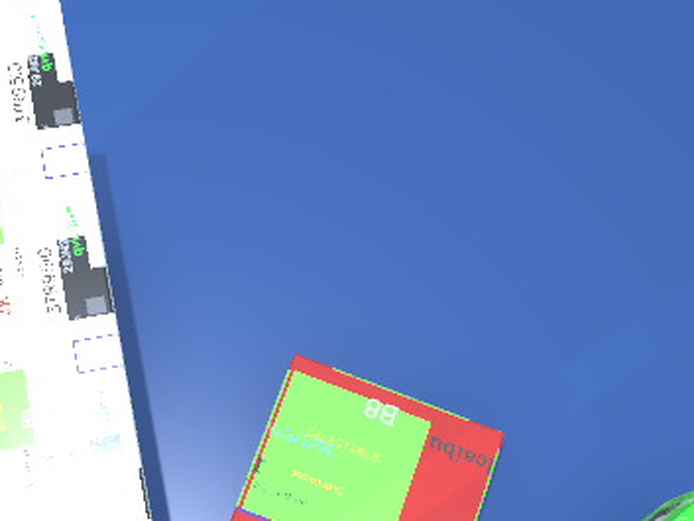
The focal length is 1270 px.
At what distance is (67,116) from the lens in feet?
1.130

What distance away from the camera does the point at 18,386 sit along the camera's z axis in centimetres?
31.9

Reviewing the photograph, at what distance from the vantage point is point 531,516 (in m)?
0.540

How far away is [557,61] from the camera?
61.4cm

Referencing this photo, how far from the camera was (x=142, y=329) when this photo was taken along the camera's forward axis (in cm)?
54.6

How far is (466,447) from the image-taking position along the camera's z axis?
1.702 feet
